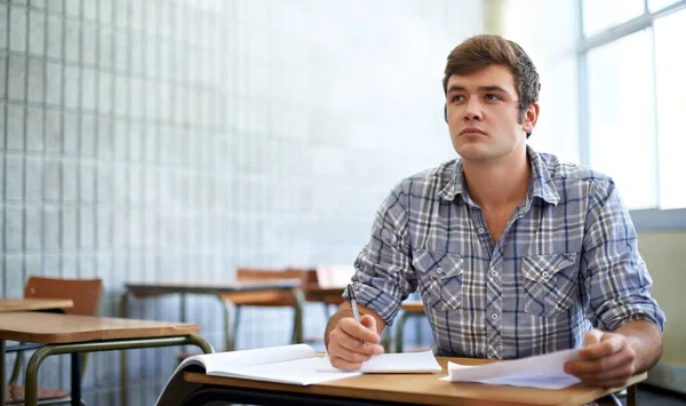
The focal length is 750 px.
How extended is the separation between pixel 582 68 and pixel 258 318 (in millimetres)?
2664

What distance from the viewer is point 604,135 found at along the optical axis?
466 centimetres

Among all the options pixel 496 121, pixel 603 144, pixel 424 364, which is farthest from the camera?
pixel 603 144

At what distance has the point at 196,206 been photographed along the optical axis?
14.9ft

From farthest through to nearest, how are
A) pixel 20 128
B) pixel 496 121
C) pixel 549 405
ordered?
pixel 20 128 → pixel 496 121 → pixel 549 405

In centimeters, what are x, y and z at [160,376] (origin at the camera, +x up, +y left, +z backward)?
(-100, 105, -434)

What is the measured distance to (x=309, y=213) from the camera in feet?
17.2

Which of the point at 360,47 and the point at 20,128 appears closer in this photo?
the point at 20,128

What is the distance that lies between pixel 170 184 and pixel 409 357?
3.36m

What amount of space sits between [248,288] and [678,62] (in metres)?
2.55

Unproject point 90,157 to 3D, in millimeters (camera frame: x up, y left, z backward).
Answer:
(245, 1351, -4035)

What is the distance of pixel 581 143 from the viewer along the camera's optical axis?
4.84m

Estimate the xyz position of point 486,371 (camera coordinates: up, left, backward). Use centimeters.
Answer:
(-22, -18, -96)

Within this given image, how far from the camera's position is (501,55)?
1505 millimetres

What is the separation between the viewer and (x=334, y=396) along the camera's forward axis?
1.03 m

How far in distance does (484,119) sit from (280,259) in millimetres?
3649

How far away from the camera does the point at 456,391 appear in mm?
966

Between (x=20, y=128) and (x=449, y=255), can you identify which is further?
(x=20, y=128)

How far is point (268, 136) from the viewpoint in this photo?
4988mm

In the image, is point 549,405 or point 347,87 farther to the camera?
point 347,87

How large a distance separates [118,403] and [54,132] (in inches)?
58.9

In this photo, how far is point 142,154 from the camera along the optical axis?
427cm

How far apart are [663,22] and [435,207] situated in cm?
315
